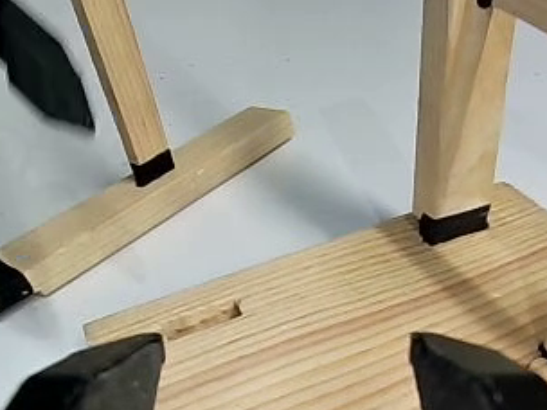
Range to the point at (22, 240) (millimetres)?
312 mm
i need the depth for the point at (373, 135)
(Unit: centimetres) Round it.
40 cm
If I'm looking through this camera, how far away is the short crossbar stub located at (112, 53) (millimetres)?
302 mm
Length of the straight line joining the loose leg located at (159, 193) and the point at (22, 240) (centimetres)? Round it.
8 cm
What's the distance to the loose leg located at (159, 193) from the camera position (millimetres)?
339 mm
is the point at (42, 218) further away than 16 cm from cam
Yes
